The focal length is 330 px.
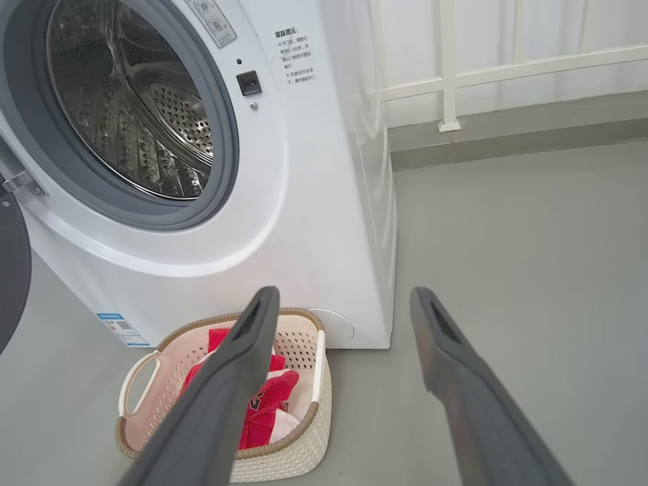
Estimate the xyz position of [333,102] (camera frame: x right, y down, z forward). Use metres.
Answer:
(0.010, -0.141, 0.347)

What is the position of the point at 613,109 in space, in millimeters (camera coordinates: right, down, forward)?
(933, -435, 1045)

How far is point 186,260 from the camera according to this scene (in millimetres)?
549

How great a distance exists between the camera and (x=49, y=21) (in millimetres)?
432

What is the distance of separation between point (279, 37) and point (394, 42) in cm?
99.9

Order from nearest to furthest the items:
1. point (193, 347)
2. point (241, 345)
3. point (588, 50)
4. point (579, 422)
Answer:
point (241, 345) → point (579, 422) → point (193, 347) → point (588, 50)

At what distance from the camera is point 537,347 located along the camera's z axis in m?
0.526

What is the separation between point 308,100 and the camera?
0.349m

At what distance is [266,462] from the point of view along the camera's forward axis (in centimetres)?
37.8

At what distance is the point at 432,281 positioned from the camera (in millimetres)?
715

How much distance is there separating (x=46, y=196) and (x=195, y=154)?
37.4cm

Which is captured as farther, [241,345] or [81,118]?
[81,118]

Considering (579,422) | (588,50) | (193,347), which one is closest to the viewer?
(579,422)

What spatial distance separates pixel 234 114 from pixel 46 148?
31.0 centimetres

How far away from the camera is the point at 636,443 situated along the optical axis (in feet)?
1.241

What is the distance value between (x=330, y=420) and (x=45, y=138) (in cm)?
59.0

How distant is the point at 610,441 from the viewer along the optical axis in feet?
1.275

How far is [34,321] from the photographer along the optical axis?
0.994m

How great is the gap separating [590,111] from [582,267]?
2.398 feet

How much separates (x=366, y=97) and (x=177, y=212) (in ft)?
1.067

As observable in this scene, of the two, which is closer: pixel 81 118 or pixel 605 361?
pixel 605 361

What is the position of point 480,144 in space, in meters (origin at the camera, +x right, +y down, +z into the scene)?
(0.517, -0.325, 1.101)
